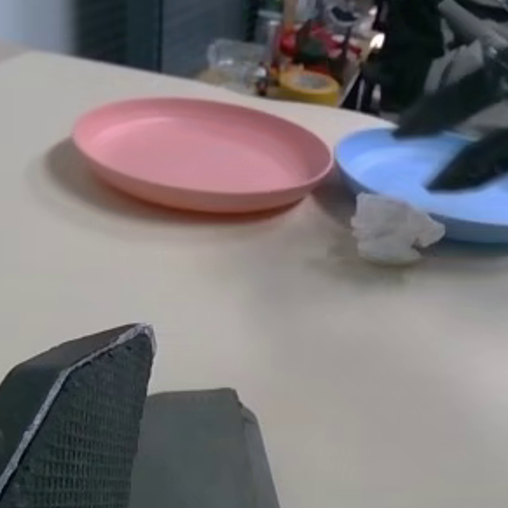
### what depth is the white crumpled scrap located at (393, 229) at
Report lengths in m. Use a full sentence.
Along the camera's viewing axis, the white crumpled scrap located at (393, 229) is 0.448 metres out.

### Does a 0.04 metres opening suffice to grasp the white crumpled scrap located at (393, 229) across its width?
No.

